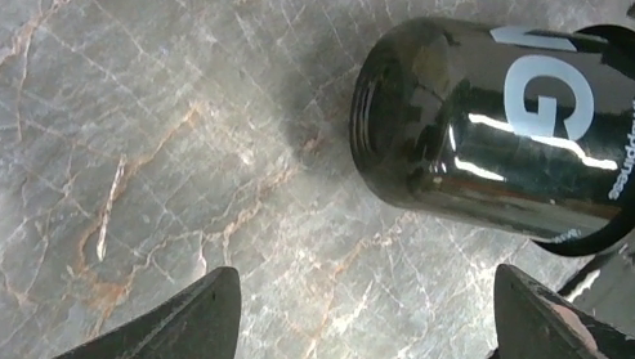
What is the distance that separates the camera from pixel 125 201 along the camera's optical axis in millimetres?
187

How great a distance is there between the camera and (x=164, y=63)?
0.187 m

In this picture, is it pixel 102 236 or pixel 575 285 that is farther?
pixel 575 285

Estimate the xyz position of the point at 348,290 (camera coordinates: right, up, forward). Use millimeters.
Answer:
(13, -46, 229)

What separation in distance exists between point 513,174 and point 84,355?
127 mm

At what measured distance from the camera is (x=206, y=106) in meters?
0.195

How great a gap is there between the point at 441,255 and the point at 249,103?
11.1 cm

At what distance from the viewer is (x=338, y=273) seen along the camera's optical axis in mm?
226

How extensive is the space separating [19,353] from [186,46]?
0.110 m

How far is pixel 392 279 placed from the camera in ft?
0.781

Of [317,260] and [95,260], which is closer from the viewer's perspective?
[95,260]

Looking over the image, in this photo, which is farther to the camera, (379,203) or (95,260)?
(379,203)

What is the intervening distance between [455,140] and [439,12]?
0.092 meters

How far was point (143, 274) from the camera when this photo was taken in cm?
19.2

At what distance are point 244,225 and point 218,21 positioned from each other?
2.80 inches

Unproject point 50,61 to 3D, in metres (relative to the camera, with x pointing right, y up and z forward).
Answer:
(-0.078, 0.034, 0.173)

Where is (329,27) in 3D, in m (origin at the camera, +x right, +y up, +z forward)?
(0.005, 0.056, 0.211)

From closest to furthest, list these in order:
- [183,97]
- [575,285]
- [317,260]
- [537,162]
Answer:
[537,162], [183,97], [317,260], [575,285]

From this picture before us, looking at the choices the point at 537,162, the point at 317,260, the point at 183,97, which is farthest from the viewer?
the point at 317,260

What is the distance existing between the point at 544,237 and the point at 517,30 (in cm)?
7.1

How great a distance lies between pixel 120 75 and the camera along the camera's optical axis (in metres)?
0.182

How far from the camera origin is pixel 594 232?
0.603ft

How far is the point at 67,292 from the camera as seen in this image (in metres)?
0.183
